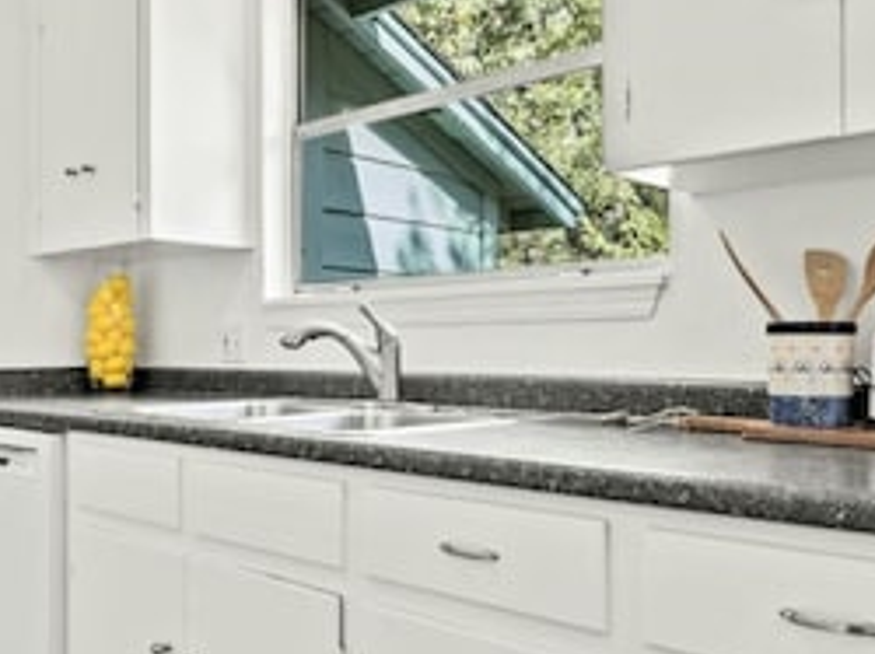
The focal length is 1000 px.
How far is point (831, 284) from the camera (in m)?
1.49
